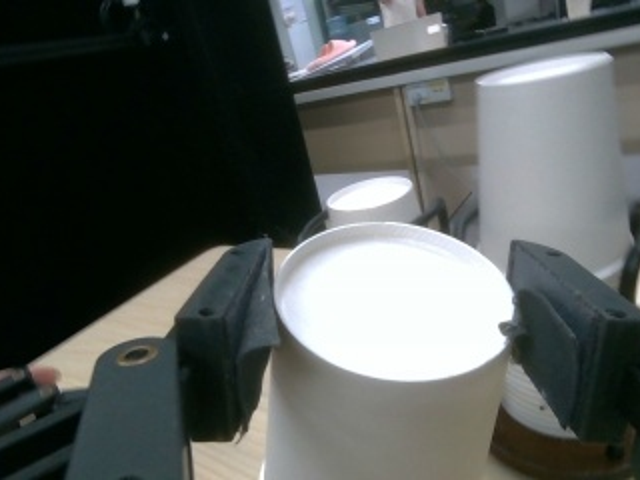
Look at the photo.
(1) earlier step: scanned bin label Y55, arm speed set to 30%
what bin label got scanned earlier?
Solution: it was Y55
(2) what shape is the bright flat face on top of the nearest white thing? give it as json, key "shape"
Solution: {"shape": "round"}
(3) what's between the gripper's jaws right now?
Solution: an upside-down white paper cup is between the jaws.
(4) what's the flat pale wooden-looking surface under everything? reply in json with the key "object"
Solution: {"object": "table"}
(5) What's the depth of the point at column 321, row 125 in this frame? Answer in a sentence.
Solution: That's 200 cm.
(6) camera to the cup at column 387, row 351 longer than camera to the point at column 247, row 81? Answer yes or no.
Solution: No.
